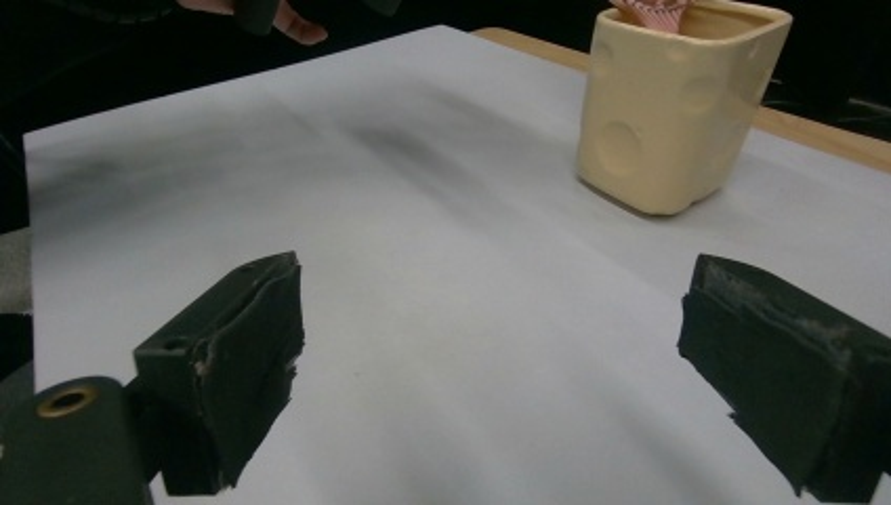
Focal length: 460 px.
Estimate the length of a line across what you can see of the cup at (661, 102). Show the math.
Physical span ≈ 9.6 cm
Edges: (587, 89), (752, 118)
Apparent span = √((752 − 587)² + (118 − 89)²) = 168 px
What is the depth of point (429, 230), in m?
0.295
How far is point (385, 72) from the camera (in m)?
0.515
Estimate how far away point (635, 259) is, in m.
0.263
